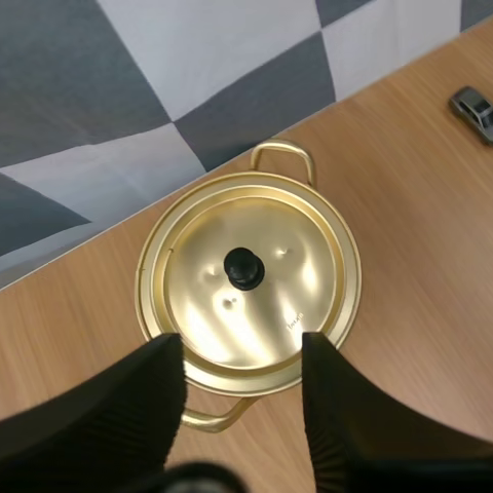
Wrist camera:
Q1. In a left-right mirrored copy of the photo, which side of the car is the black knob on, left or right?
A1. right

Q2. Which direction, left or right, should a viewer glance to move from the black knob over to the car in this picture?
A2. right

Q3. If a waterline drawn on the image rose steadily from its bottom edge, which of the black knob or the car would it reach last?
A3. the car

